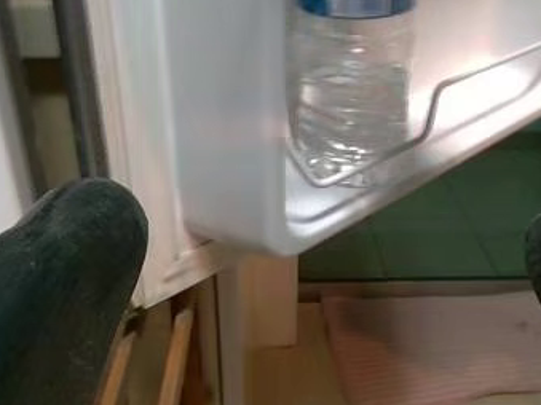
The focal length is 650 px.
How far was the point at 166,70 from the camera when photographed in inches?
11.38

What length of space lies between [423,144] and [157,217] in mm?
167

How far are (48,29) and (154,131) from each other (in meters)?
0.063

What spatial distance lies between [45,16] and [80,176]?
0.248 ft

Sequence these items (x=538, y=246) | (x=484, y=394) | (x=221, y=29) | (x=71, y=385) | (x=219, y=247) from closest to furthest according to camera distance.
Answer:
(x=71, y=385) → (x=538, y=246) → (x=221, y=29) → (x=219, y=247) → (x=484, y=394)

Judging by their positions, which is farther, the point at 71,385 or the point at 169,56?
the point at 169,56

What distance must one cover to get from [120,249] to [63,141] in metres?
0.228

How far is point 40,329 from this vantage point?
0.067 m

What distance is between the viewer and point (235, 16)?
0.262 meters

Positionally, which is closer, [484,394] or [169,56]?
[169,56]

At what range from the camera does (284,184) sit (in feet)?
0.992

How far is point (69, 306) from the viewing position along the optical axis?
0.074 meters

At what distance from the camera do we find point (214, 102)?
0.287m

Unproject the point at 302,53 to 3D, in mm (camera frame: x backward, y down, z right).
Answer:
(-331, -77, 16)

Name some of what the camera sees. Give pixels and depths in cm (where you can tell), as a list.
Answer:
- fridge door shelf [479, 123]: 42.1 cm
- water bottle [358, 37]

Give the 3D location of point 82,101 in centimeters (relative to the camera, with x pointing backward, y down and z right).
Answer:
(-28.8, -4.5, -8.3)

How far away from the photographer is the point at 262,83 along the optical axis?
27.2 centimetres

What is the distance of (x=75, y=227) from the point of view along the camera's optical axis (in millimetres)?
80
